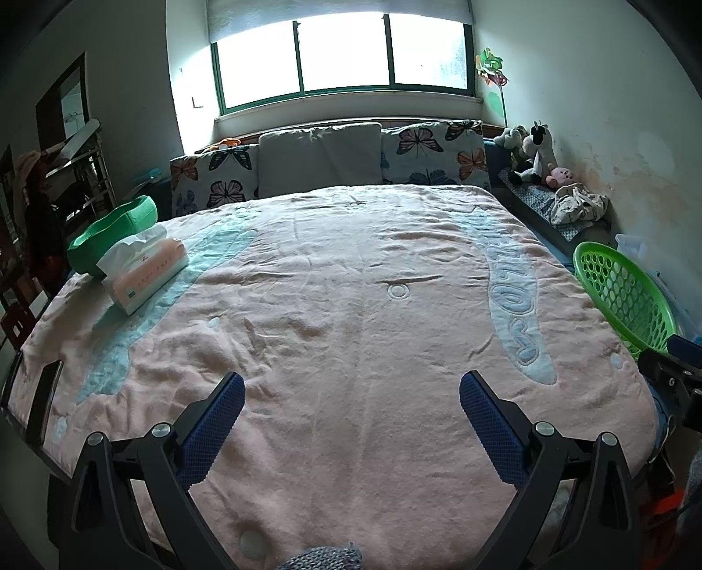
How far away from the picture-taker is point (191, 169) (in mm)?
1064

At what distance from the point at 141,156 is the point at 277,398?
1878mm

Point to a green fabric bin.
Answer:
[114, 227]

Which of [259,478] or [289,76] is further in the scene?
[289,76]

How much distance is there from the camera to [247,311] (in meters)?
0.31

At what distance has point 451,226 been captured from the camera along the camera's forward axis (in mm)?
434

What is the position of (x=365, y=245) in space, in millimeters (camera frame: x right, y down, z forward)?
(23, -80, 403)

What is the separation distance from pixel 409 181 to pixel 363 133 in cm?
30.7

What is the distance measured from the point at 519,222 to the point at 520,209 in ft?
3.12

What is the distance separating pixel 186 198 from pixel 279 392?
132.9cm

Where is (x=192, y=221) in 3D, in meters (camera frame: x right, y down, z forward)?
(-0.404, -0.197, 0.589)

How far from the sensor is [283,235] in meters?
0.46

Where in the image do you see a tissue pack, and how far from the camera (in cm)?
(145, 271), 34.5 cm

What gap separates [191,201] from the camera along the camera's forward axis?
44.48 inches

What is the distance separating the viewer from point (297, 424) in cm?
19.9

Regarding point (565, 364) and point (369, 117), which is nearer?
point (565, 364)

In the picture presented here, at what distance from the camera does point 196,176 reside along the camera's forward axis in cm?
108.0

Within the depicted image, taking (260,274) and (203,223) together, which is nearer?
(260,274)

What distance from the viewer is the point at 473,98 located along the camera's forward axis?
1498 millimetres
